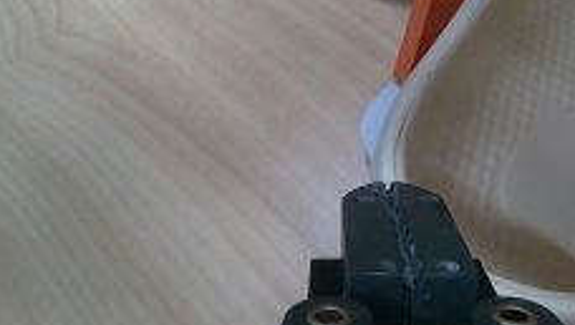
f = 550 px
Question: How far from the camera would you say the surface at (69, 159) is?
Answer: 0.245 m

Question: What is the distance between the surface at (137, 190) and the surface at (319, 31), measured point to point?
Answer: 0.102 m

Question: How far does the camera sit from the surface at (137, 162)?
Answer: 0.231 m

